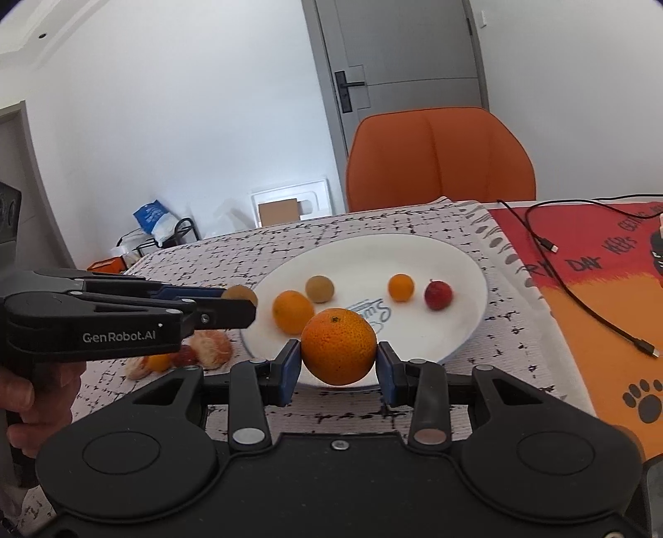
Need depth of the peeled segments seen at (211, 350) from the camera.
26 centimetres

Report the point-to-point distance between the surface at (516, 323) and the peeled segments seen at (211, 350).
26 centimetres

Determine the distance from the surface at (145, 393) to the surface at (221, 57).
191 centimetres

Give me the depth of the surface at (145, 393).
7 centimetres

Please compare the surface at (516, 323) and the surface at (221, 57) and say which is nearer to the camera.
the surface at (516, 323)

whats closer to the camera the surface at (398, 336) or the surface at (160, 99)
the surface at (398, 336)

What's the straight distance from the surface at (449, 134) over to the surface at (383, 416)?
72 centimetres

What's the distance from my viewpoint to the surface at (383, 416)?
18 centimetres

